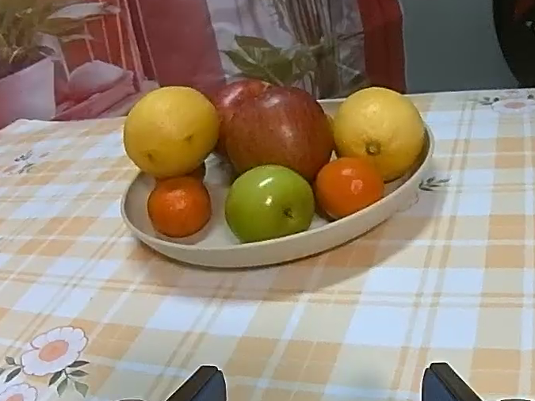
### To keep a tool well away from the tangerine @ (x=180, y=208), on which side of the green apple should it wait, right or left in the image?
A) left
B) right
B

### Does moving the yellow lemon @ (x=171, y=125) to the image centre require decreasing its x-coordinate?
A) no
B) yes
A

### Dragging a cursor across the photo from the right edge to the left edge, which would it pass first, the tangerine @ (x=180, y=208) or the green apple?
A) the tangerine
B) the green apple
B

